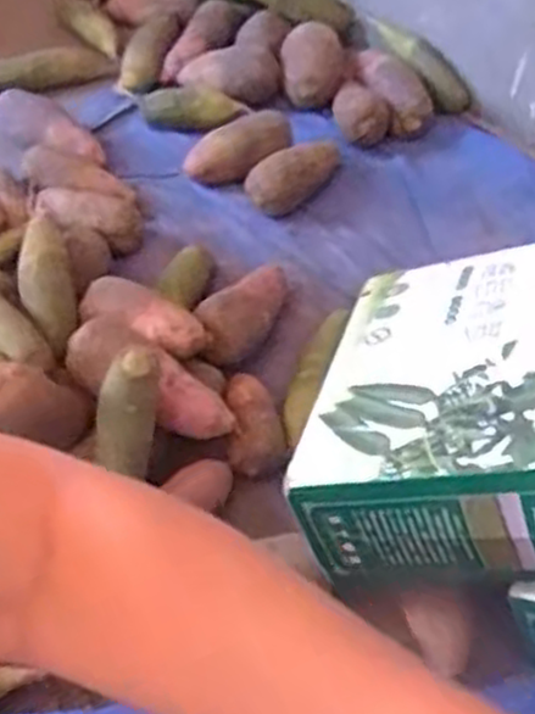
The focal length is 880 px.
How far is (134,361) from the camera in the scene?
2.767 feet

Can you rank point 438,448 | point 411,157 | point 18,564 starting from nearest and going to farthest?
point 18,564 → point 438,448 → point 411,157

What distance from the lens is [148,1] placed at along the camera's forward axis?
4.705ft

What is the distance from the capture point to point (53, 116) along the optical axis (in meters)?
1.249

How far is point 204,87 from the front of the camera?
1309 millimetres

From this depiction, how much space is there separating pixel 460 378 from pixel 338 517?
16.2cm

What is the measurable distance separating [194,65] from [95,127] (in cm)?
16.8

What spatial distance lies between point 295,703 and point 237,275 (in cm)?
89.8

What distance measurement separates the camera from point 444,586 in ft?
2.651

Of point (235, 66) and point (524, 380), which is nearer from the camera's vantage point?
point (524, 380)

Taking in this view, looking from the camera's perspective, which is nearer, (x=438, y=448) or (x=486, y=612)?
(x=438, y=448)

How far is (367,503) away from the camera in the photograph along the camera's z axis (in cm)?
74.1

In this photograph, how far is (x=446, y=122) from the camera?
1.317 meters

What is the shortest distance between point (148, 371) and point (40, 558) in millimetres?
583

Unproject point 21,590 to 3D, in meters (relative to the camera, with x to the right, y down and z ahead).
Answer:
(-0.078, 0.074, 0.267)

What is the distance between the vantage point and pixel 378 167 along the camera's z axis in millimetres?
1224

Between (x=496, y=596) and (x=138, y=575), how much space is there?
60.8cm

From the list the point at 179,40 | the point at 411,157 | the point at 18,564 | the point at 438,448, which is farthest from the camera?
the point at 179,40

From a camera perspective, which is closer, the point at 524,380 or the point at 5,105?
the point at 524,380

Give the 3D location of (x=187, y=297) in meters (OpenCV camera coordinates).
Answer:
(-0.100, -0.070, 1.095)

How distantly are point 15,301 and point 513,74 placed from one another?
76.0cm

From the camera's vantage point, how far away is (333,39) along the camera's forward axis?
137.0cm

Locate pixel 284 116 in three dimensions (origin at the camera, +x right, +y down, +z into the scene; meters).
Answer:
(0.021, -0.323, 1.256)
